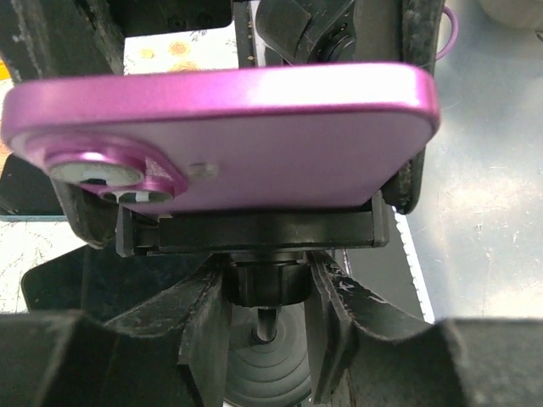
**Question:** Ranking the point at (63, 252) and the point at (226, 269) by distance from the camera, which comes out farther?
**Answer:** point at (63, 252)

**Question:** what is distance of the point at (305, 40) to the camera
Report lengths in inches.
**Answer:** 11.3

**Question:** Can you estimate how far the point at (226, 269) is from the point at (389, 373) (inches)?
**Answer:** 3.0

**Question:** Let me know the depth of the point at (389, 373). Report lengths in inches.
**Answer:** 2.0

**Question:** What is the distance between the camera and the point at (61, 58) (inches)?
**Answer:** 3.2

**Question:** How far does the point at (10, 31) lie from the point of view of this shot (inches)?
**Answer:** 2.9

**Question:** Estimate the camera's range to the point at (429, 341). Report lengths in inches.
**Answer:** 1.6

